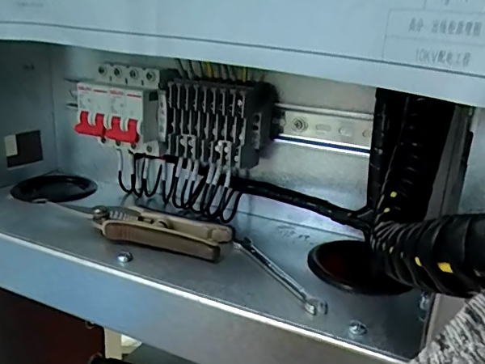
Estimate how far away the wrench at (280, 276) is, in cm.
32.9
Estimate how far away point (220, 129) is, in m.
0.370
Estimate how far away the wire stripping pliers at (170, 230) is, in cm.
36.6
